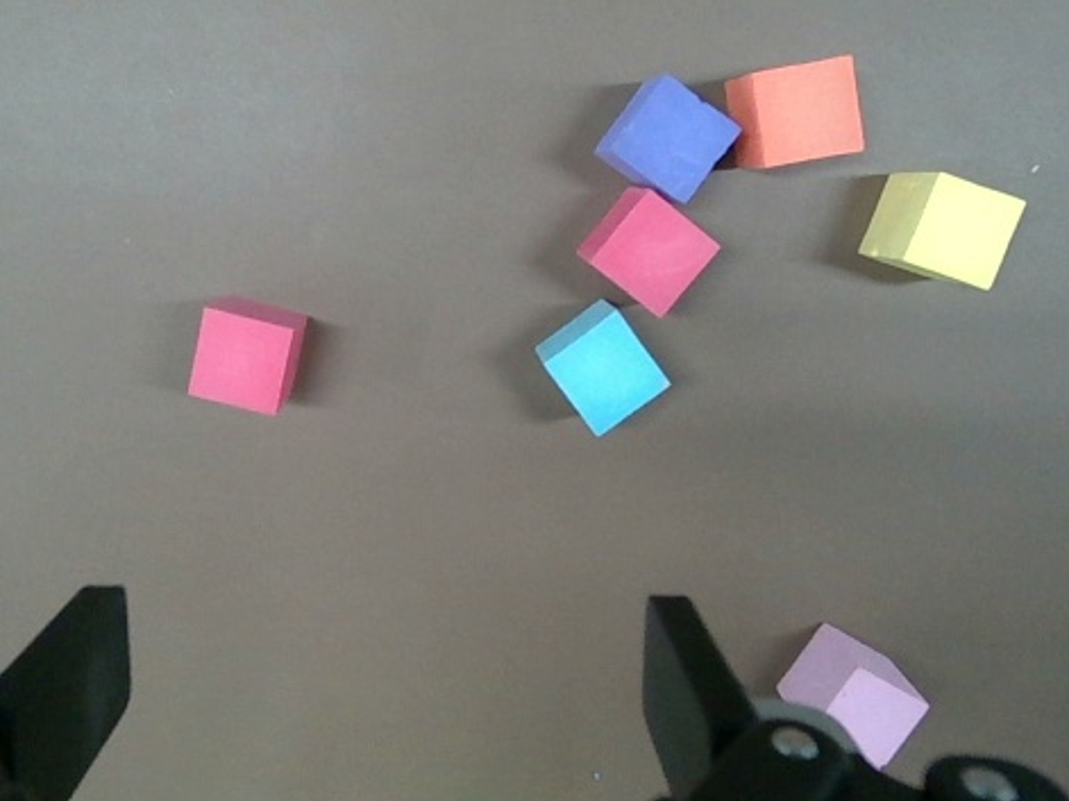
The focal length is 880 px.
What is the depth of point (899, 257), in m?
0.551
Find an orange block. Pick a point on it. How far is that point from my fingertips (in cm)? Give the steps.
Where the fingertips would meet: at (387, 641), depth ≈ 16.4 cm
Orange block: at (795, 112), depth ≈ 54.0 cm
Forward = object depth - fingertip depth = 54.0 - 16.4 = 37.6 cm
Right of the fingertips ≈ 22.8 cm
Down from the fingertips ≈ -18.4 cm
Straight-line distance = sqrt(forward^2 + right^2 + down^2) = sqrt(37.6^2 + 22.8^2 + (-18.4)^2) = 47.7 cm
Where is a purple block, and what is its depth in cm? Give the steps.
Pixel: (666, 141)
Opposite edges: (625, 110), (710, 171)
Size in the image = sqrt((710 - 625)^2 + (171 - 110)^2) = 105 px
Real size ≈ 6.5 cm
Depth = focal length * real size / size in the image = 880 * 6.5 / 105 = 54.5 cm
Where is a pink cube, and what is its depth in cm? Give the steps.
Pixel: (645, 243)
Opposite edges: (619, 285), (679, 211)
Size in the image = sqrt((679 - 619)^2 + (285 - 211)^2) = 95 px
Real size ≈ 5.9 cm
Depth = focal length * real size / size in the image = 880 * 5.9 / 95 = 54.7 cm
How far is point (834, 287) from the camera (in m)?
0.615
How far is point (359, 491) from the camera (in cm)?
64.0
